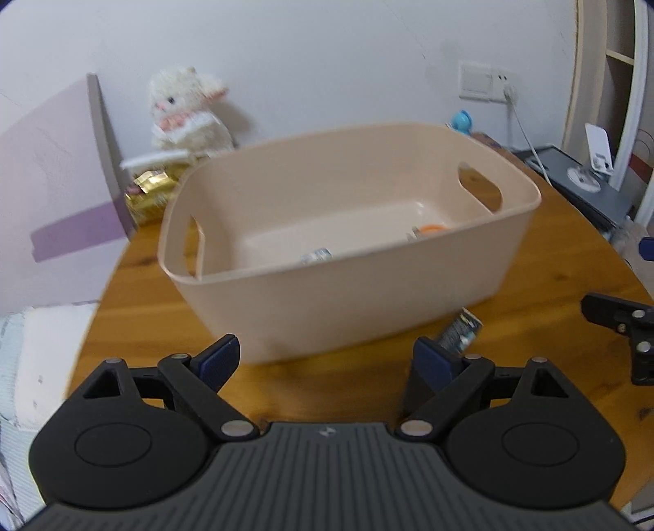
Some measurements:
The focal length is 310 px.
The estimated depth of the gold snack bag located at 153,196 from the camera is 16 inches.
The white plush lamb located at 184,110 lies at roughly 17 inches from the camera.
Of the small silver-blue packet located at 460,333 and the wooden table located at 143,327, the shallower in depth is the small silver-blue packet.
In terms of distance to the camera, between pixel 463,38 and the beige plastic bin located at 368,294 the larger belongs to pixel 463,38.
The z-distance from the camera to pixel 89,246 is 23 inches.
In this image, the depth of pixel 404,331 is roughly 10 inches.
